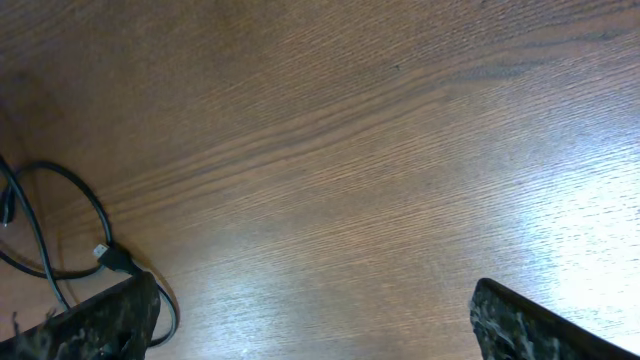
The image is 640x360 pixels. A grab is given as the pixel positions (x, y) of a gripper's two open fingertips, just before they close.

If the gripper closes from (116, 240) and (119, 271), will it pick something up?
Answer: Yes

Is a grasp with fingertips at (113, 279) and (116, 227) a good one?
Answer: Yes

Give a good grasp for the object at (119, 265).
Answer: [[115, 278], [118, 231]]

